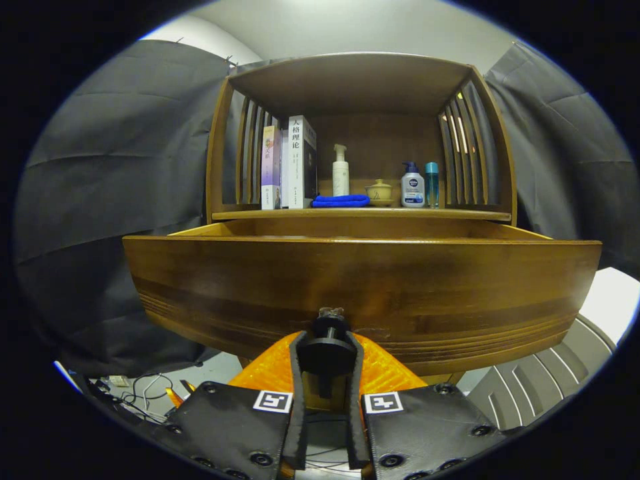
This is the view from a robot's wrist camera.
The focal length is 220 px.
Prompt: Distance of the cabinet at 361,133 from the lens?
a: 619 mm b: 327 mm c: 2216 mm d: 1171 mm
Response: a

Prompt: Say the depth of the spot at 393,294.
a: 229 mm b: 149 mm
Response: b

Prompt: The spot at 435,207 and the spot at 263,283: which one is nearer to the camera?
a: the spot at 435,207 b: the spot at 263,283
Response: b

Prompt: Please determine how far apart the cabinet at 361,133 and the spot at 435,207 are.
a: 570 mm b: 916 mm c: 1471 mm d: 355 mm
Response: d

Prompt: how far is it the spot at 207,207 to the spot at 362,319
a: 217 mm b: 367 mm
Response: b

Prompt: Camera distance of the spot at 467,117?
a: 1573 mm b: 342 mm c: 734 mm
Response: b

